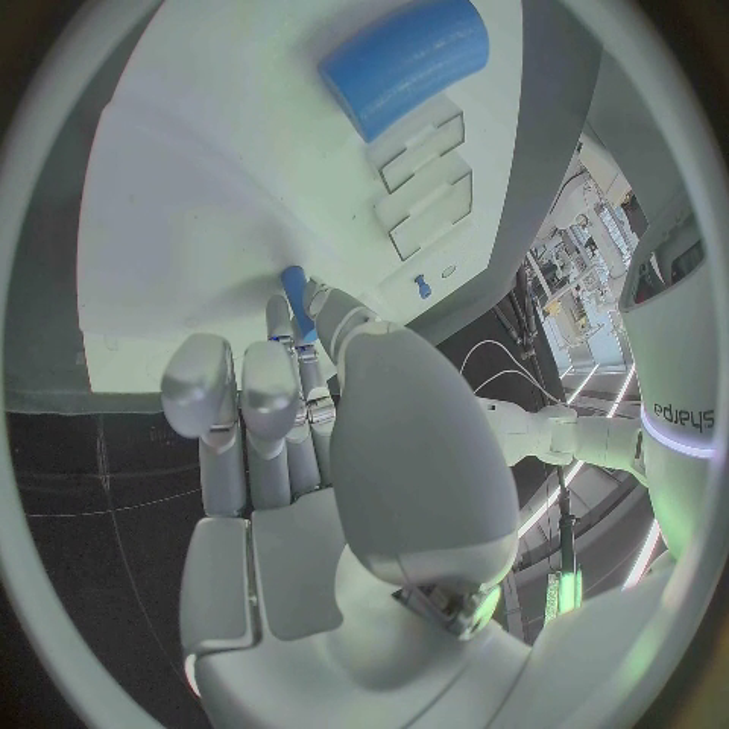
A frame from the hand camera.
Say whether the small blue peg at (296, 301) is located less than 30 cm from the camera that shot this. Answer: Yes.
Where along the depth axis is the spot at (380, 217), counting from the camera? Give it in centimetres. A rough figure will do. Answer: 13
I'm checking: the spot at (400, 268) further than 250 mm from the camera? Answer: No.
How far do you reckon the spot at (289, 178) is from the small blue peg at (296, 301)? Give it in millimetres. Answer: 60
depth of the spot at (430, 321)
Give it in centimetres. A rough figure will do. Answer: 42
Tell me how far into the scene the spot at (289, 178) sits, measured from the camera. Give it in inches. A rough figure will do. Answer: 3
